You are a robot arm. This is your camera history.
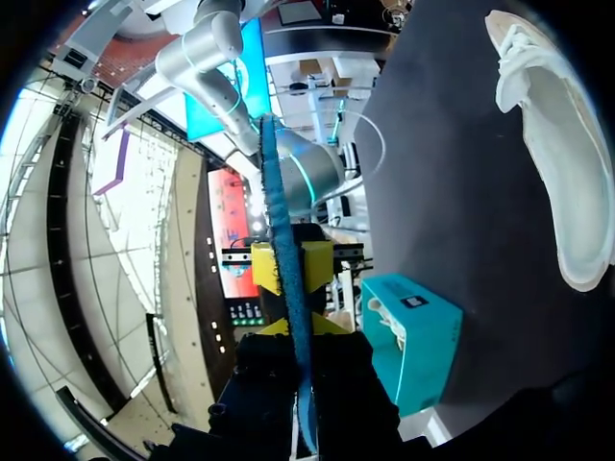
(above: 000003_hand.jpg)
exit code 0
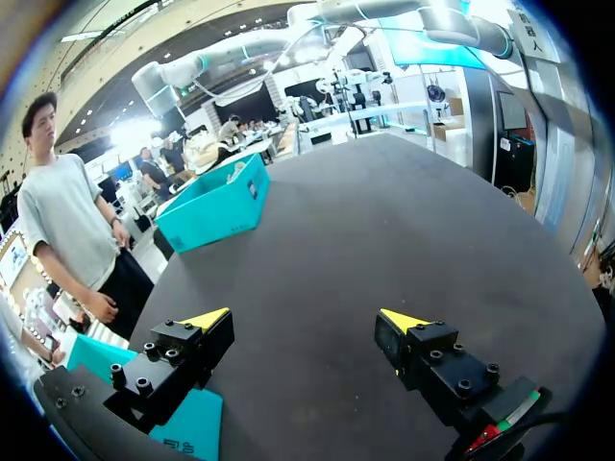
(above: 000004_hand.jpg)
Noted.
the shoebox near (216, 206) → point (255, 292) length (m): 0.26
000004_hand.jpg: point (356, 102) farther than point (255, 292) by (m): 2.26
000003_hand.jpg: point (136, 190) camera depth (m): 3.71
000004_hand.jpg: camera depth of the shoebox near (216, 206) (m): 0.48
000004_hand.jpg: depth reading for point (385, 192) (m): 0.47
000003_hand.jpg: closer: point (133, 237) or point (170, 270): point (133, 237)
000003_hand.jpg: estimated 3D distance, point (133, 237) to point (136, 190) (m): 1.19
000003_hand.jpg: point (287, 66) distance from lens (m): 2.33
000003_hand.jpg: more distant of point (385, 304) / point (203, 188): point (203, 188)
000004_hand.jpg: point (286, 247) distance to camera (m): 0.42
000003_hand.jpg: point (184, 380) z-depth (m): 4.13
